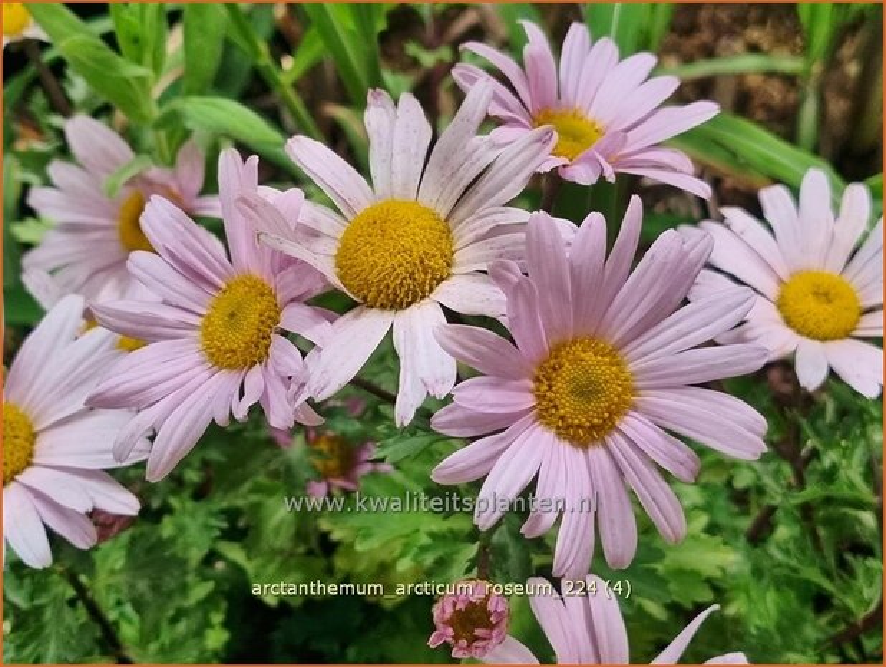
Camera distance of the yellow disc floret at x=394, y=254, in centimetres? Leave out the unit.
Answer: 18.6
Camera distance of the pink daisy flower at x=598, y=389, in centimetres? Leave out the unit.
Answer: 18.8
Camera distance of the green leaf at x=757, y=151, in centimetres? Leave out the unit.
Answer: 29.3
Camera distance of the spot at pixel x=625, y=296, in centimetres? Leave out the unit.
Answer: 18.6
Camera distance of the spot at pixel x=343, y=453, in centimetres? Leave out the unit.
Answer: 25.4
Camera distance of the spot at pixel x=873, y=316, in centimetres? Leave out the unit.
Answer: 22.3
